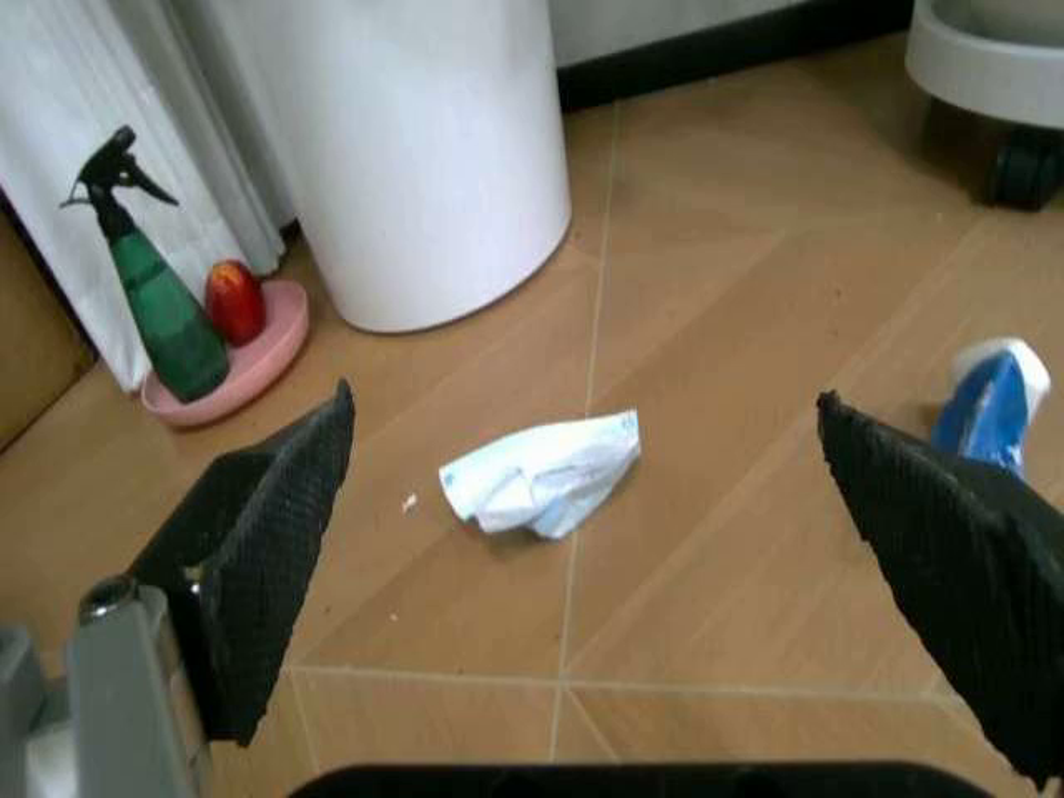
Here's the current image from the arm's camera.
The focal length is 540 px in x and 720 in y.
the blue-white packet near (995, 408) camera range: 32.3 cm
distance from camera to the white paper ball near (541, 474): 42.4 cm
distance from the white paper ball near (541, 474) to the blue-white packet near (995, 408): 29.3 cm
